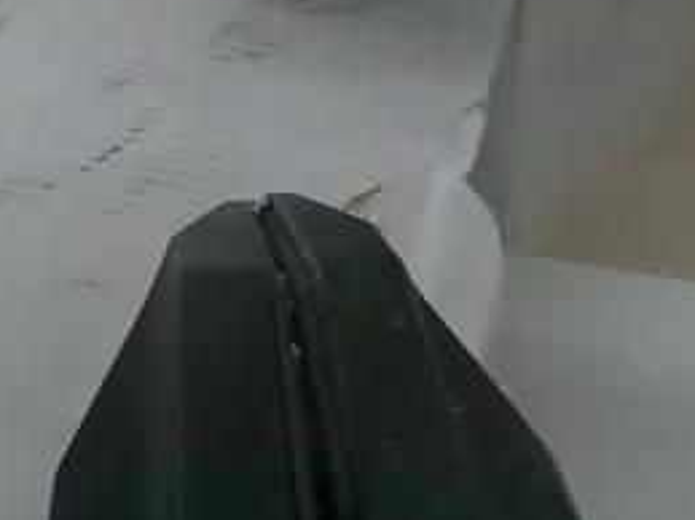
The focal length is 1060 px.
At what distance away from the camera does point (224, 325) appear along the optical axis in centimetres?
7.0

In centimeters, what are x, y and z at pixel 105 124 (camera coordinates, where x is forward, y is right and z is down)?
(15.2, -3.6, -2.0)

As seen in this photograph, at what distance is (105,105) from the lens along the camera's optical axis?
0.508 feet

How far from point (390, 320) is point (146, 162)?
82mm

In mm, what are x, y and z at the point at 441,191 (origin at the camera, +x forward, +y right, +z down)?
(135, 11, -9)

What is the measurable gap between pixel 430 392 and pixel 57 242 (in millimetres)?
83

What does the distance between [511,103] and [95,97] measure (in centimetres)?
6.4

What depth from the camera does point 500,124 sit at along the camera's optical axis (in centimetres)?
15.8

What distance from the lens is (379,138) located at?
0.469 ft

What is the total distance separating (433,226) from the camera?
130 millimetres

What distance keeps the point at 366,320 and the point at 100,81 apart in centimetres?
10.1

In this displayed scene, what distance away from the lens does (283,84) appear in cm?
15.3

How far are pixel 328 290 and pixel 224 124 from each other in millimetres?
80

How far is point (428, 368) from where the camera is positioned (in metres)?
0.07

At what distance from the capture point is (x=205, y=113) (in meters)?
0.15

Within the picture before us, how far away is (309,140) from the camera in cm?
14.4

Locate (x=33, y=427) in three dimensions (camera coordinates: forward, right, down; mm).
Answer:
(119, -36, 19)
